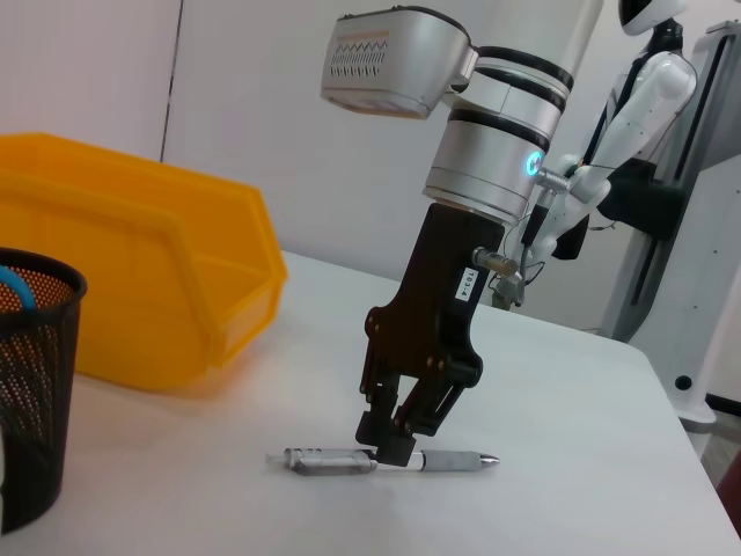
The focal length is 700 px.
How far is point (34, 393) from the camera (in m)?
0.299
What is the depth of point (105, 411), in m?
0.413
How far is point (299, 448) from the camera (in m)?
0.412
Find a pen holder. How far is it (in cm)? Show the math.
Pixel: (29, 393)
Edge pixels: (43, 256), (43, 514)
Span in pixels = 514 - 256 = 258 px
Real span ≈ 11.9 cm
Depth = focal length · real span / span in pixels = 700 · 11.9 / 258 = 32.3 cm
